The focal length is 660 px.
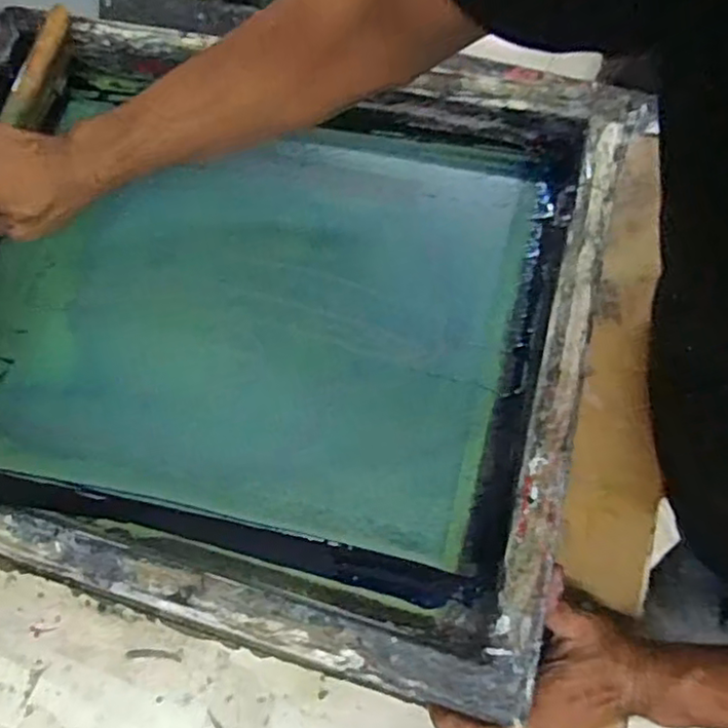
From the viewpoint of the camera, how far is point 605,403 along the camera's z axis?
565mm

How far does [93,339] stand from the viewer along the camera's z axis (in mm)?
507

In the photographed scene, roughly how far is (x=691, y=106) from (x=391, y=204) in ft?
0.71

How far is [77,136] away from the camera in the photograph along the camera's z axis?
1.499ft

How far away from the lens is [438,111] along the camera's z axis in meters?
0.56

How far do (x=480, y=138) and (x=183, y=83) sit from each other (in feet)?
0.84

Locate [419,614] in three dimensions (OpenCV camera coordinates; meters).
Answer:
(0.034, 0.168, 0.448)

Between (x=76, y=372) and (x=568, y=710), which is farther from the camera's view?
(x=76, y=372)

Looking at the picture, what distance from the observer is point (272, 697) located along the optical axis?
473 millimetres

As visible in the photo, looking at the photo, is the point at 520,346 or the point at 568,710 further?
the point at 520,346

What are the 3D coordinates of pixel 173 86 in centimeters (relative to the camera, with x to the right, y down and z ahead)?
(-13.2, -18.9, 44.1)

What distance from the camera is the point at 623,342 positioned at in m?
0.58

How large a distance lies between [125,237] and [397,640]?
0.37m

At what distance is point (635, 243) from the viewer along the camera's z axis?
0.62 m

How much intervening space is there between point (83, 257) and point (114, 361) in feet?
0.32

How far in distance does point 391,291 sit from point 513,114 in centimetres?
17.0

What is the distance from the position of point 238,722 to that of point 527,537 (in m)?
0.24

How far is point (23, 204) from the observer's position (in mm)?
447

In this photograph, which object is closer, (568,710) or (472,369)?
(568,710)

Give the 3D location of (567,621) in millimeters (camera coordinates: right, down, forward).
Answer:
(131, 171, 459)

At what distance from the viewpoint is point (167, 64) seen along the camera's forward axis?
567mm
